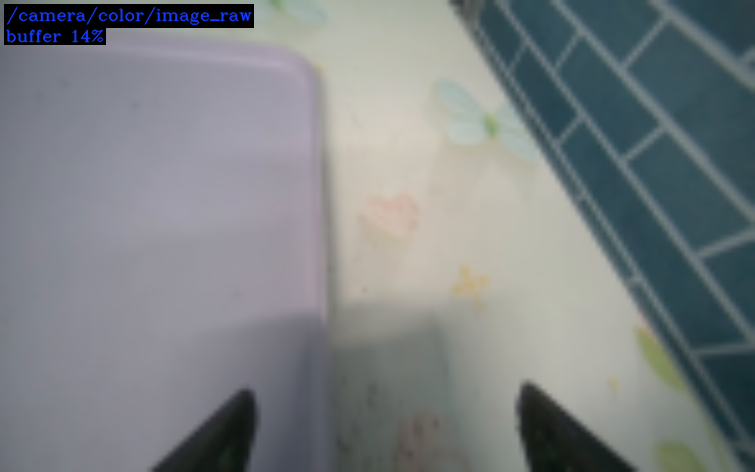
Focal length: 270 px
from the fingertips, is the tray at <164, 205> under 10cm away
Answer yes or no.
no
